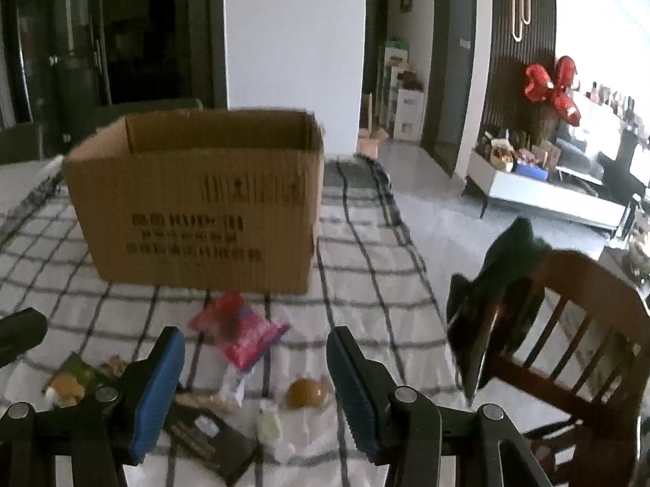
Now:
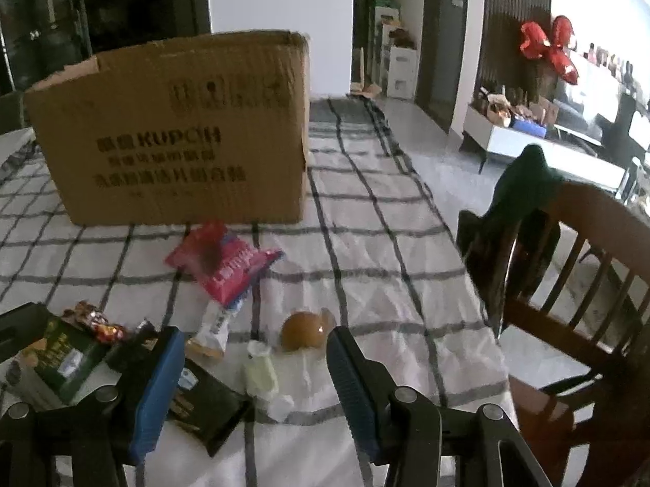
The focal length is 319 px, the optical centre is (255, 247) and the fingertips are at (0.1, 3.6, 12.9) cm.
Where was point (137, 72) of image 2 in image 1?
[172, 162]
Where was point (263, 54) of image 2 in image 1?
[285, 158]
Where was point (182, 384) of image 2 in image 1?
[206, 432]
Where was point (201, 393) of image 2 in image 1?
[221, 439]
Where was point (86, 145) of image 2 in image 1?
[120, 216]
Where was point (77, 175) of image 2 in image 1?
[109, 240]
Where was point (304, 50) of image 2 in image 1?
[320, 151]
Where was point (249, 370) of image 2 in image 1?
[260, 422]
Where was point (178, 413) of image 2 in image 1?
[203, 455]
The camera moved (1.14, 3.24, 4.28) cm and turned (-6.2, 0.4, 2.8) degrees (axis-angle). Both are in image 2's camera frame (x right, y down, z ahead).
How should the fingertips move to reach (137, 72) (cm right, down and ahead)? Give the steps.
In image 1: (172, 162)
Lens distortion: too large to triangulate
Estimated depth ≈ 18.3 cm
Right of the camera ≈ -8.1 cm
Down from the camera ≈ -11.9 cm
From the fingertips = (right, down, depth) - fingertips = (-8.1, -11.9, 18.3) - (0.1, 3.6, 12.9) = (-8.2, -15.5, 5.4) cm
Is that point where the fingertips would close? no
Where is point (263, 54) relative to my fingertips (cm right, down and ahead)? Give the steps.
In image 1: (285, 158)
Lens distortion: too large to triangulate
Estimated depth ≈ 17.4 cm
Right of the camera ≈ 0.5 cm
Down from the camera ≈ -12.2 cm
From the fingertips = (right, down, depth) - fingertips = (0.5, -12.2, 17.4) - (0.1, 3.6, 12.9) = (0.4, -15.8, 4.5) cm
Is that point where the fingertips would close? no
